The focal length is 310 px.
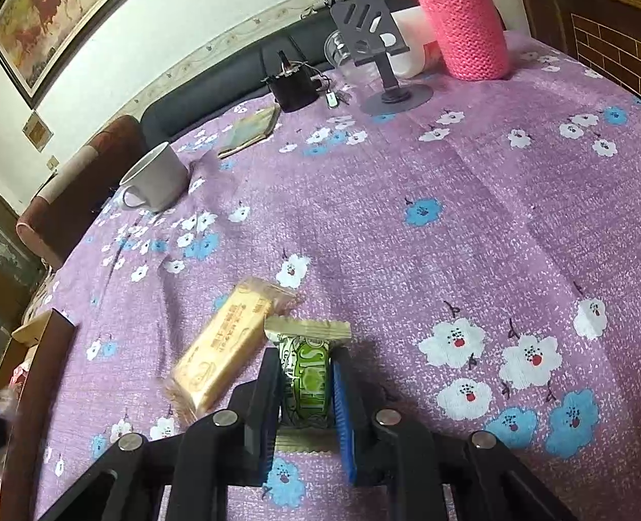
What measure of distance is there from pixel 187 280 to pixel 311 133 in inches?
7.80

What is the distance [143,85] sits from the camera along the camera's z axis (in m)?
1.429

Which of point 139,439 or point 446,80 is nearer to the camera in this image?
point 139,439

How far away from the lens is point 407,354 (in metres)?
0.126

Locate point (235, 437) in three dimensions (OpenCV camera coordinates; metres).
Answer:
(-0.022, 0.047, 0.071)

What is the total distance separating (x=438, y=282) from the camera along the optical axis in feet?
0.469

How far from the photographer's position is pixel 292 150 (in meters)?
0.307

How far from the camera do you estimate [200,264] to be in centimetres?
23.4

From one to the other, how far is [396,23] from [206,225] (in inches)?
11.01

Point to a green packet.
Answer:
[305, 376]

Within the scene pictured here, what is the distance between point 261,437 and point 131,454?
0.114 feet

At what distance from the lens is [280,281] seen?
185 millimetres

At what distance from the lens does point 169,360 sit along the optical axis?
17.9cm

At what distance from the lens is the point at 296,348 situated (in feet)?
0.373

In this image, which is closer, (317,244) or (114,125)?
(317,244)

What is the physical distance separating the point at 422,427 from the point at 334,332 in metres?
0.057

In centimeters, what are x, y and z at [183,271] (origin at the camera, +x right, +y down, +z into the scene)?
(-11.1, 0.9, 23.8)

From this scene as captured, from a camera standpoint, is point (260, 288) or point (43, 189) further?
point (43, 189)
